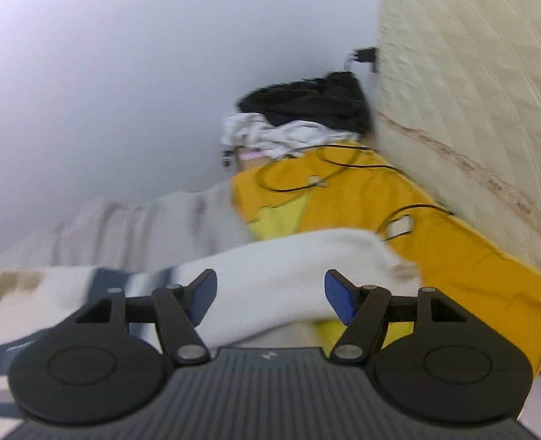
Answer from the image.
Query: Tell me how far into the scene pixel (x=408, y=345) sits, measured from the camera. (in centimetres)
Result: 5.6 cm
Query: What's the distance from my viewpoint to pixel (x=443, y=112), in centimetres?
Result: 32.0 cm
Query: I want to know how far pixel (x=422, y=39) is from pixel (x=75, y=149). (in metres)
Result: 1.214 m
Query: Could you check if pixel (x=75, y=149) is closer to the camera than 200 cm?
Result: Yes
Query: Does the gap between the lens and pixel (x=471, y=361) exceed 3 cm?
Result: Yes
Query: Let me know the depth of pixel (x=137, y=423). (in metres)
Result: 0.034 m
